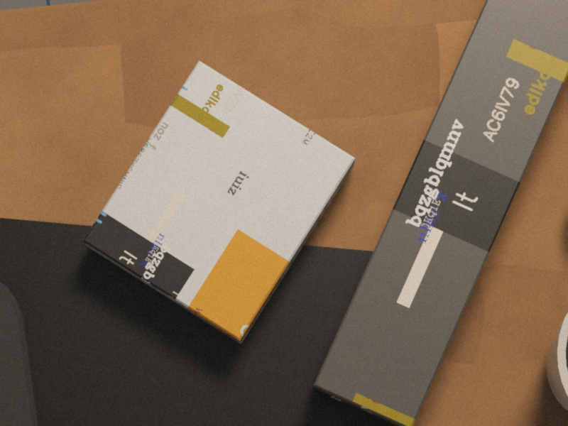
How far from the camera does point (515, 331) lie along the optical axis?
87.0cm

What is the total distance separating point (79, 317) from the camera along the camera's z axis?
2.852 feet

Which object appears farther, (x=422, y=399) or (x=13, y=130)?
(x=13, y=130)

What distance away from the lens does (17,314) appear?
2.823ft

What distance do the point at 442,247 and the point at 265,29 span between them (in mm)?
126

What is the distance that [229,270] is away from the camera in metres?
0.844

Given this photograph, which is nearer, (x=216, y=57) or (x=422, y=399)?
(x=422, y=399)

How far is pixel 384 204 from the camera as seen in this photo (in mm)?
876

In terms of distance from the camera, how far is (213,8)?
886 mm

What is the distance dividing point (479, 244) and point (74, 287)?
0.557 ft

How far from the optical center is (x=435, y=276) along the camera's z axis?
83.2 centimetres

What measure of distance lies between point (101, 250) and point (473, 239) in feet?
0.490

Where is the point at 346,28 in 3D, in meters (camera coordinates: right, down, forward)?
(0.026, -0.078, 0.885)

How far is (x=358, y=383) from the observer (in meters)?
0.827

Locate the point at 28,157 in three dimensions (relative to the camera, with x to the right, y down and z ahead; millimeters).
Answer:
(-107, -23, 879)

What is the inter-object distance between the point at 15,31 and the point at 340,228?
0.526 feet

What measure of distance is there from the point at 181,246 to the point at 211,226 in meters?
0.014

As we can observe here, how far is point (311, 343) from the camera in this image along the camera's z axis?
868 millimetres

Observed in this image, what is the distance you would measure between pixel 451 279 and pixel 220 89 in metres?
0.122

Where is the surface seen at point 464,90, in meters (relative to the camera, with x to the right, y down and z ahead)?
(0.072, -0.049, 0.840)
